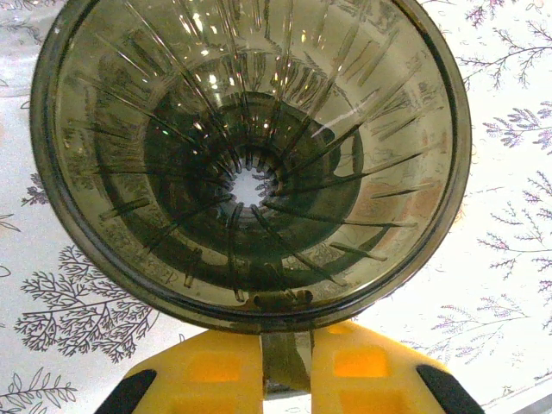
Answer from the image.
Query: In this camera frame, is the dripper seen at (251, 165) above or below where the gripper is pointing, i.e. should it move up or down? Use a full sentence.
Result: It has to go up to point at the dripper seen at (251, 165).
Query: Teleop check — nudging the hand 3 cm forward, would it still be short of the dripper seen at (251, 165)? Return a boolean.
Result: True
Query: Should the hand be moved left or right to match up with the dripper seen at (251, 165)? Tell me briefly.
Result: Left, as far as I can tell.
